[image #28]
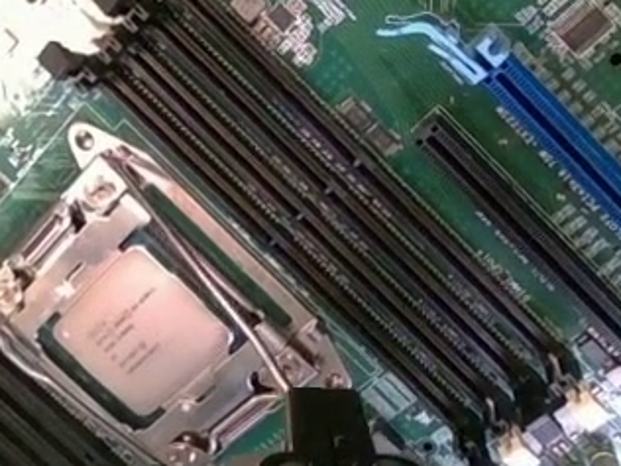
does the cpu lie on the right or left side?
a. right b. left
b
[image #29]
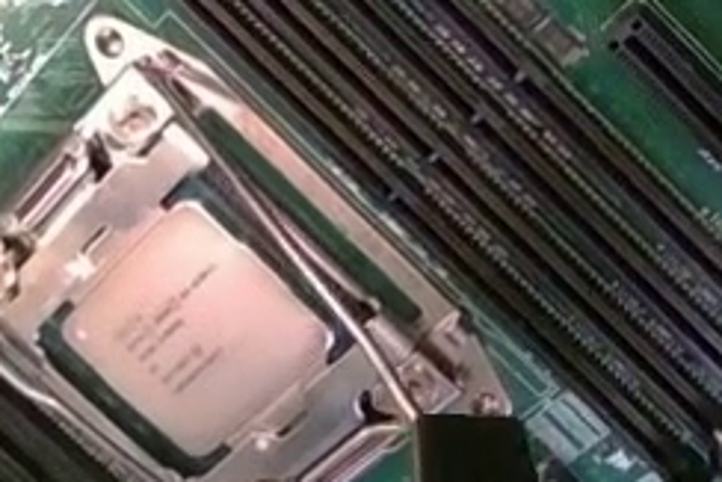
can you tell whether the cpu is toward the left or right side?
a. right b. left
b
